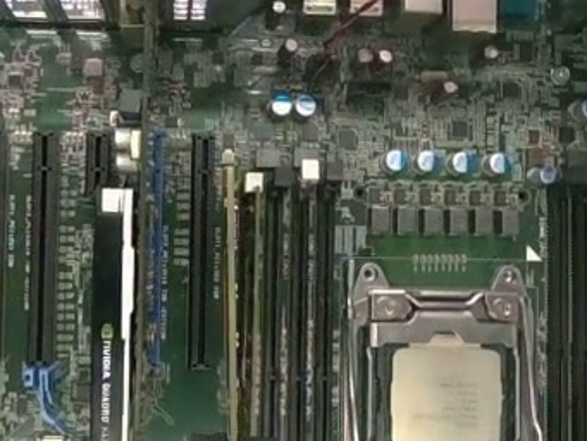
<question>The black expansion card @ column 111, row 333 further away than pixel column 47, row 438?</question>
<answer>no</answer>
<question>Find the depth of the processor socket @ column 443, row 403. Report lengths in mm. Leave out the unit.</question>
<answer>276</answer>
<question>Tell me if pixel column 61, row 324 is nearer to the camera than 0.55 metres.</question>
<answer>yes</answer>
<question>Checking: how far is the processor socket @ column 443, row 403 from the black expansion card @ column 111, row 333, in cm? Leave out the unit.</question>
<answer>14.2</answer>
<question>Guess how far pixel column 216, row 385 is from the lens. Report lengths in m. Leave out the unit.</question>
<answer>0.268</answer>
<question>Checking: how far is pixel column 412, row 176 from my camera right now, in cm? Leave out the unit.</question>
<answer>28.2</answer>
